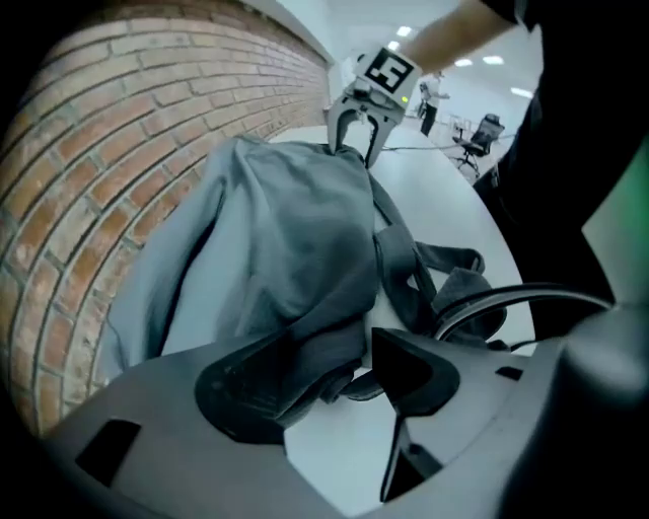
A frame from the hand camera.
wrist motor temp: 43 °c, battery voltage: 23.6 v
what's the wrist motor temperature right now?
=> the wrist motor is at 43 °c.
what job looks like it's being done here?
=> handling or folding some fabric
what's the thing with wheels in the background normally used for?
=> sitting on
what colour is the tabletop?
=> white
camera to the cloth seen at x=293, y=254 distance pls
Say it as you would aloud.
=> One hundred twenty-three millimetres.
